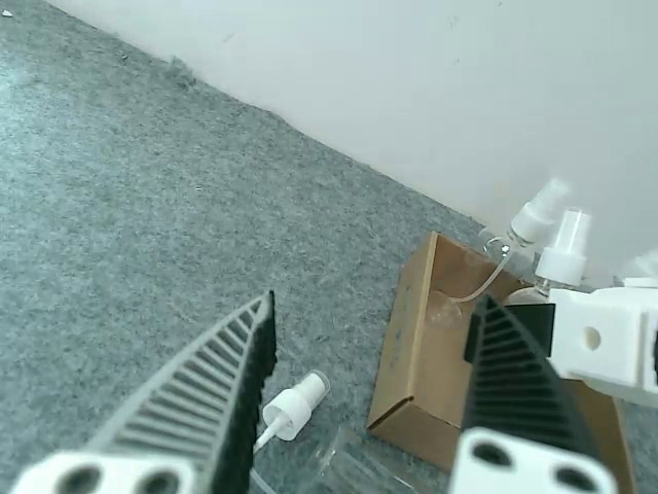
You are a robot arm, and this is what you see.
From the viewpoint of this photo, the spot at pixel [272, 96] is 54.7 cm away.
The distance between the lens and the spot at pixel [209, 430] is 8.6 cm.
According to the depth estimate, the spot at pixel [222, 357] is 10.3 cm from the camera.
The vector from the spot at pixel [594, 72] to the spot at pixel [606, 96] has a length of 2.7 cm.
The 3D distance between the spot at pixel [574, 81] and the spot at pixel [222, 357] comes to 48.4 cm.
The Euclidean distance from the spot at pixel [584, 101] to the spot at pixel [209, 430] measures 50.7 cm.
